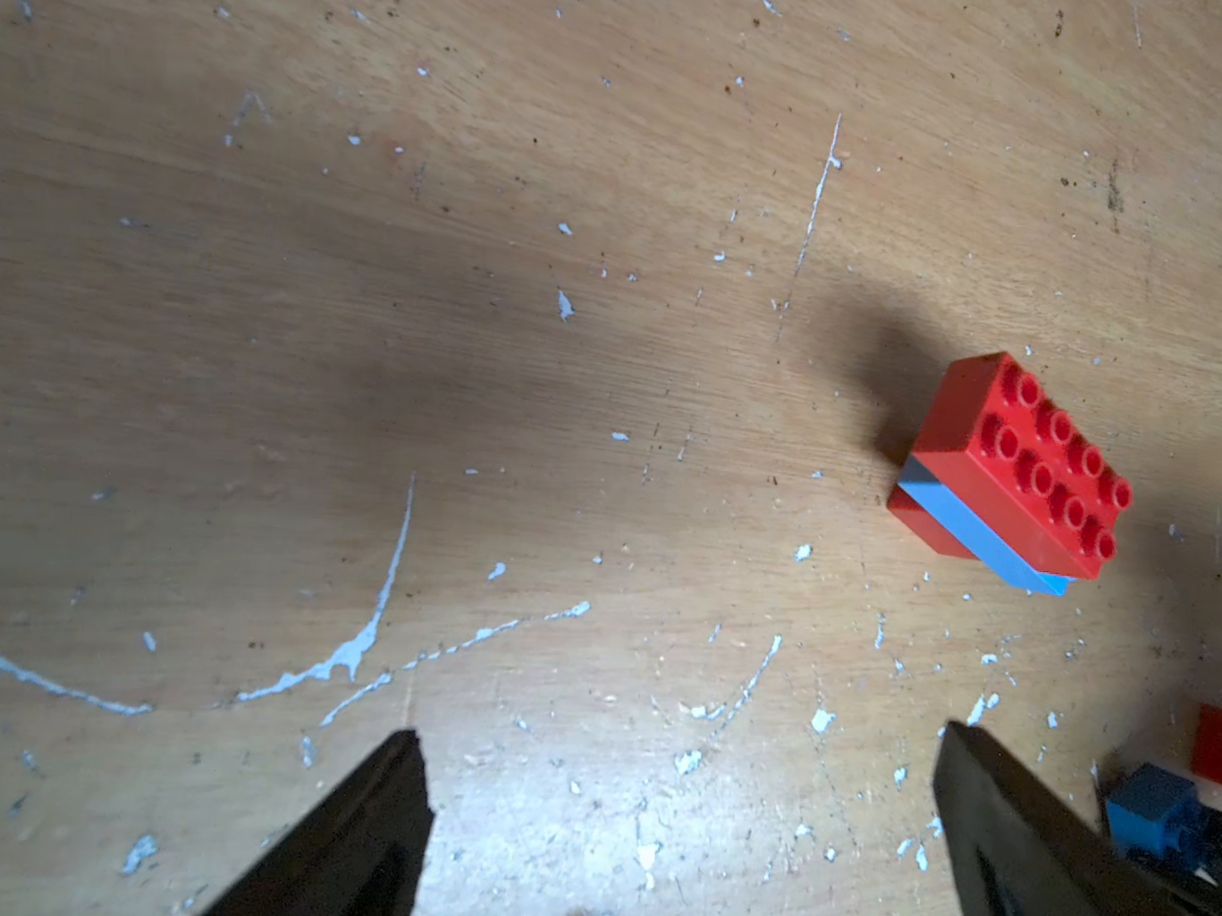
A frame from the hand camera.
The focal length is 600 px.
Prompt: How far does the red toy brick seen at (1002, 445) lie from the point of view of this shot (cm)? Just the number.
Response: 16.5

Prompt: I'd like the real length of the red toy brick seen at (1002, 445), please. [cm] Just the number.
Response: 7.0

